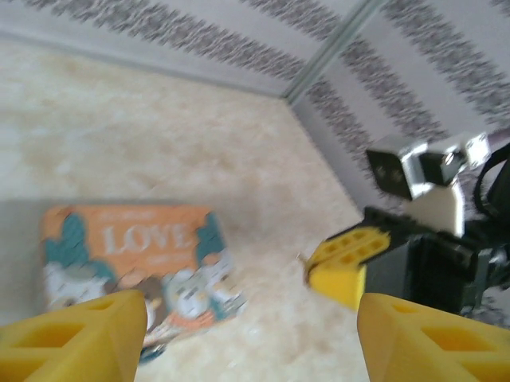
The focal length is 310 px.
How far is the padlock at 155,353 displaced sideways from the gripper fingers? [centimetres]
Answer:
Left by 9.4 centimetres.
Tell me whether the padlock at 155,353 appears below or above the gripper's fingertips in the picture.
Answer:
Below.
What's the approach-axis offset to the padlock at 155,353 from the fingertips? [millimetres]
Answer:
135 millimetres.
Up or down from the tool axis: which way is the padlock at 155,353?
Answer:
Down.
